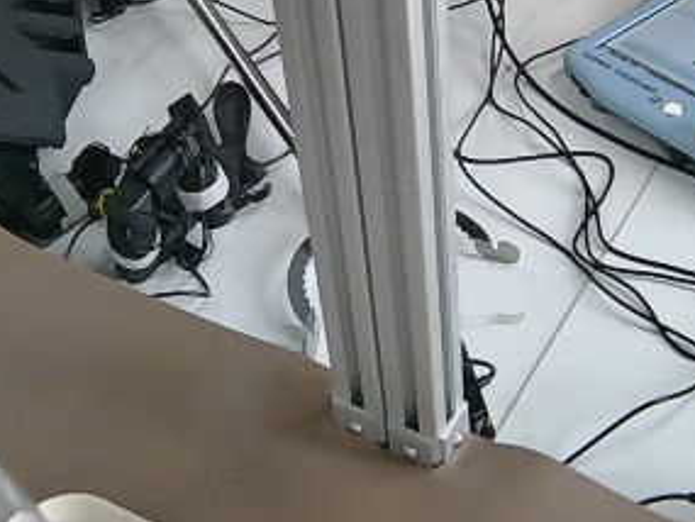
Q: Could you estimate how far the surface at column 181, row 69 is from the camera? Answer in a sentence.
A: It's 104.7 cm away.
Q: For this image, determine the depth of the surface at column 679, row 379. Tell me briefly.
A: 74.7 cm or so.
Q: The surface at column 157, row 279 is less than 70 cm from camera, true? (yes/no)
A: No.
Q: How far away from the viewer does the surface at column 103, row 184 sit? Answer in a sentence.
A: Its depth is about 88.8 cm.
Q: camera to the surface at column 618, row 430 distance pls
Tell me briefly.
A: Approximately 72.3 cm.
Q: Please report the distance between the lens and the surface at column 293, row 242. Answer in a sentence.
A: The camera is 86.7 cm from the surface at column 293, row 242.
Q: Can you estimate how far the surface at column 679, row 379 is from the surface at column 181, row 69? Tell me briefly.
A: Approximately 54.2 cm.
